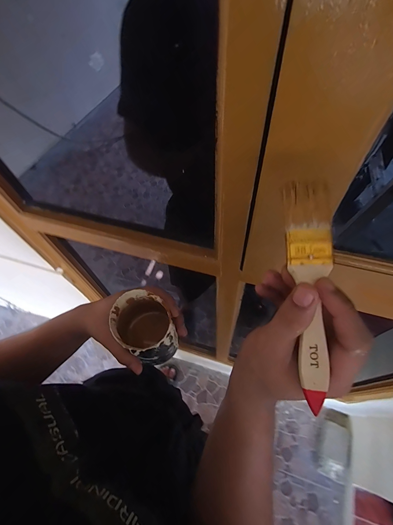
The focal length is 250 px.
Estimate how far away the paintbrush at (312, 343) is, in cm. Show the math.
Opposite edges: (303, 181), (318, 414)
True span across the line of sight ≈ 16.1 cm
Span in the image = √((318 − 303)² + (414 − 181)²) = 233 px
Depth = focal length × true span ÷ span in the image = 250 × 16.1 ÷ 233 = 17.3 cm
